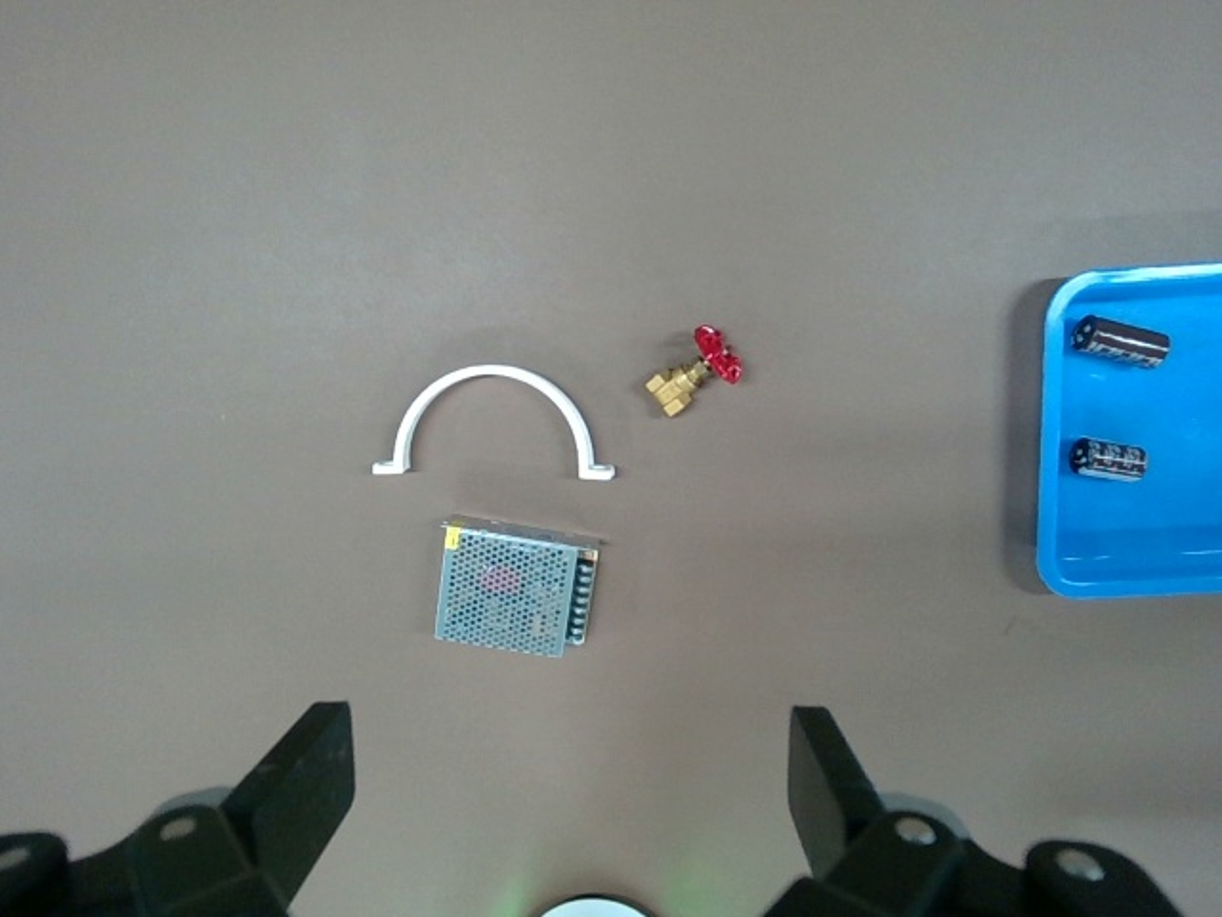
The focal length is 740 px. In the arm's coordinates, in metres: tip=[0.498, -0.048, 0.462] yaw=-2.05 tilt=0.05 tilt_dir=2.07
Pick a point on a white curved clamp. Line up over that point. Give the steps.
White curved clamp: pixel (587, 469)
Spot straight below the gripper: (621, 467)
Offset right in the image ≈ -0.027 m
Offset up in the image ≈ 0.002 m
Image right, in the arm's axes = (cos(yaw), sin(yaw)) = (cos(-2.05), sin(-2.05)) = (-0.461, -0.887)
Image up, in the arm's axes = (-sin(yaw), cos(yaw)) = (0.887, -0.461)
Move = offset right · image right + offset up · image up = -0.027 · (-0.461, -0.887) + 0.002 · (0.887, -0.461) = (0.014, 0.023) m
New position = tip + move = (0.498, -0.048) + (0.014, 0.023) = (0.512, -0.025) m
Length of the move = √(0.014² + 0.023²) = 0.027 m
Lined up before moving (within 0.02 m)? 0.027 ≥ 0.02, so no
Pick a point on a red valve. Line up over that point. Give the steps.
Red valve: pixel (711, 342)
Spot straight below the gripper: (621, 467)
Offset right in the image ≈ 0.073 m
Offset up in the image ≈ 0.101 m
Image right, in the arm's axes = (cos(yaw), sin(yaw)) = (cos(-2.05), sin(-2.05)) = (-0.461, -0.887)
Image up, in the arm's axes = (-sin(yaw), cos(yaw)) = (0.887, -0.461)
Move = offset right · image right + offset up · image up = 0.073 · (-0.461, -0.887) + 0.101 · (0.887, -0.461) = (0.056, -0.111) m
New position = tip + move = (0.498, -0.048) + (0.056, -0.111) = (0.554, -0.159) m
Length of the move = √(0.056² + (-0.111)²) = 0.124 m
Lined up before moving (within 0.02 m)? 0.124 ≥ 0.02, so no
